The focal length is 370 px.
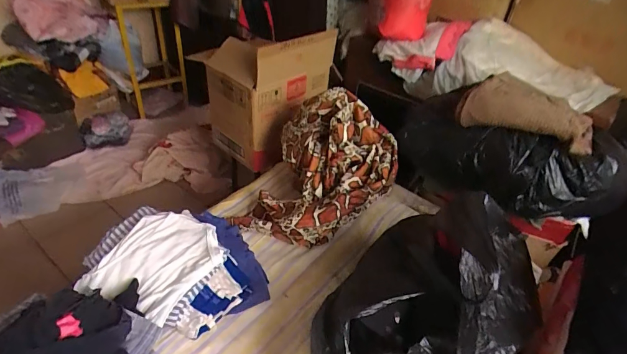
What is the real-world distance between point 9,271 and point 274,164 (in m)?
1.042

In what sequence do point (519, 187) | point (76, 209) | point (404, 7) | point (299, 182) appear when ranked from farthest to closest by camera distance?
point (76, 209) → point (404, 7) → point (299, 182) → point (519, 187)

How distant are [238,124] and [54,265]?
3.136 feet

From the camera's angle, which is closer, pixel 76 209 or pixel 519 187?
pixel 519 187

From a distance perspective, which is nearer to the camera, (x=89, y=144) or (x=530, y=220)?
(x=530, y=220)

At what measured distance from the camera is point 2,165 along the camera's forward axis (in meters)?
1.531

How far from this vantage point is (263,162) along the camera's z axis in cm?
119.4

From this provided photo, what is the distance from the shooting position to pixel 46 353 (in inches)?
21.65

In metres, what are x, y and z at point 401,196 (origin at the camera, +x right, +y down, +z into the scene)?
(0.256, 0.055, 1.083)

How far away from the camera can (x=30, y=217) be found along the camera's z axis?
152.5cm

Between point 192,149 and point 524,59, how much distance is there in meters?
1.353

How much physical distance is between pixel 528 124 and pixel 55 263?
1639mm

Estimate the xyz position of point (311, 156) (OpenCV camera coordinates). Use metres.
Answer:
(-0.005, -0.051, 0.932)

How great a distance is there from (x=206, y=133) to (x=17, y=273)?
0.944 m

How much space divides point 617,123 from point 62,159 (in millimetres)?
2154

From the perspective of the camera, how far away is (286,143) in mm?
990

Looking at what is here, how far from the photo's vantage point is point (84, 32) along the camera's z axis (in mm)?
1572

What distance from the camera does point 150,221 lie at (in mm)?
845

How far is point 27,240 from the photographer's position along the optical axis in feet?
4.762

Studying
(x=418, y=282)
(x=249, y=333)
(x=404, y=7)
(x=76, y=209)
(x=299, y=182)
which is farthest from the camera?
(x=76, y=209)

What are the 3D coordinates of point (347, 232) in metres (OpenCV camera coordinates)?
(0.091, 0.148, 1.000)

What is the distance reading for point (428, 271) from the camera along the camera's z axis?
62.6 cm

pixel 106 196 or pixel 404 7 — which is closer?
pixel 404 7
